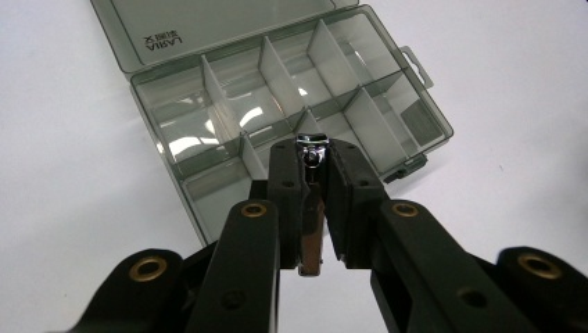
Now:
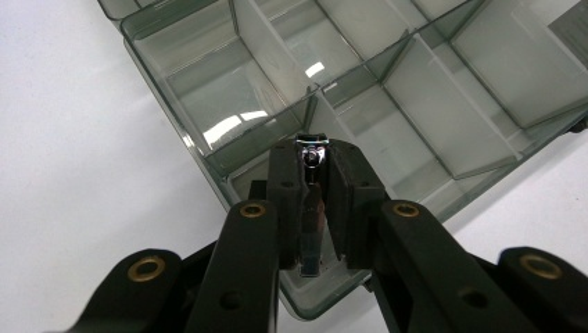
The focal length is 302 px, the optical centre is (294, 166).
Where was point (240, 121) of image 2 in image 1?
[200, 143]
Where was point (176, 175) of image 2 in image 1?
[149, 175]
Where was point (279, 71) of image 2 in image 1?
[227, 117]
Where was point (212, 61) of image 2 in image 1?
[185, 102]
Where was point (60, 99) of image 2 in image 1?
[72, 113]
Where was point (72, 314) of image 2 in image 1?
[62, 260]
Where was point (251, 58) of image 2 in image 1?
[211, 105]
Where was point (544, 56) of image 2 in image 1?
[384, 130]
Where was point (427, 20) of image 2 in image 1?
[332, 95]
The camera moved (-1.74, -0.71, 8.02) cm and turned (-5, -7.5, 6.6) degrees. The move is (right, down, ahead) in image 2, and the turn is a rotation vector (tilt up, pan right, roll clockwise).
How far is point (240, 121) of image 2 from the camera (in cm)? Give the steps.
Match in image 1: (200, 143)
Lens distortion: small
Without the rotation = (200, 143) rotated by (5, 7.5, -6.6) degrees = (238, 126)
Disparity in y = 126 - 121 = 5 px, too small to triangulate
Depth by eye: about 15.1 cm
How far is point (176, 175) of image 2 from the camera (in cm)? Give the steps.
Match in image 1: (149, 175)
Lens distortion: small
Without the rotation = (149, 175) rotated by (5, 7.5, -6.6) degrees = (195, 162)
Disparity in x = 195 - 176 = 19 px
Pixels from centre = 195 - 294 = -99 px
Depth = (focal length * move right - pixels from centre * move ahead) / disparity = (302 * (-1.74) - (-99) * 8.02) / 19 = (-525.48 - (-793.98)) / 19 = 268.5 / 19 = 14.1 cm
